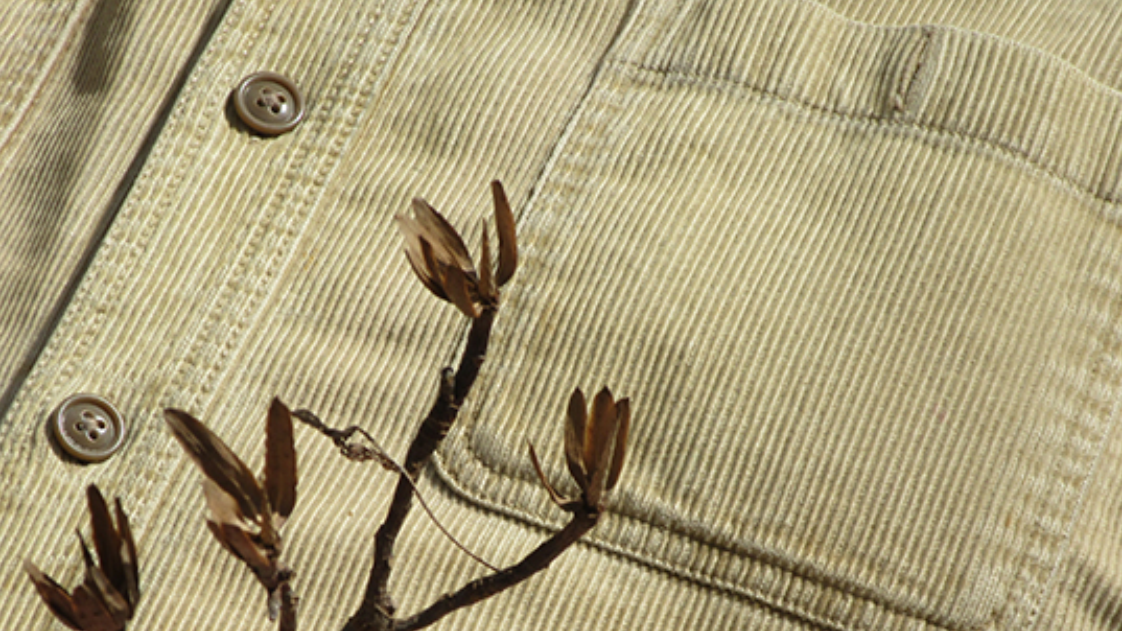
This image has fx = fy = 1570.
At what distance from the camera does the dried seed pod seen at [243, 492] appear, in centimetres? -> 30.3 cm.
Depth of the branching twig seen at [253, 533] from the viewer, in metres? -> 0.307 m.
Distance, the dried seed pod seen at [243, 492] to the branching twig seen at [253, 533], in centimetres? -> 0.9 cm.
